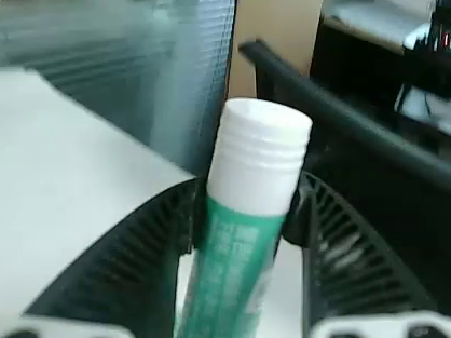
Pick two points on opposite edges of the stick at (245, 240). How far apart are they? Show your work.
True size ≈ 2.0 cm
Edge pixels: (202, 231), (276, 247)
Apparent size = √((276 - 202)² + (247 - 231)²) = 76 px
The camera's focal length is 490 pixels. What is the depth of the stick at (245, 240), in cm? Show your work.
Depth = focal length · true size / apparent size = 490 · 2.0 / 76 = 12.9 cm
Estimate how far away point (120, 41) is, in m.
0.979
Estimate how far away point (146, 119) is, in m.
1.129
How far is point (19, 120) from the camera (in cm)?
63.7
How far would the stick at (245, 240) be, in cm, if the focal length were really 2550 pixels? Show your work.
Depth = focal length · true size / apparent size = 2550 · 2.0 / 76 = 67.1 cm
